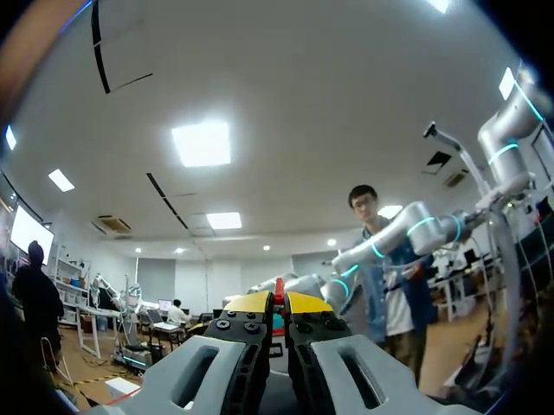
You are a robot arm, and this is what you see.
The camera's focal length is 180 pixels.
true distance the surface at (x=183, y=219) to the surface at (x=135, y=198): 1.03 m
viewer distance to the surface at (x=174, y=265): 4.88 m
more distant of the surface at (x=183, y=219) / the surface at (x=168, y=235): The surface at (x=168, y=235)
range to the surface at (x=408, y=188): 3.10 m
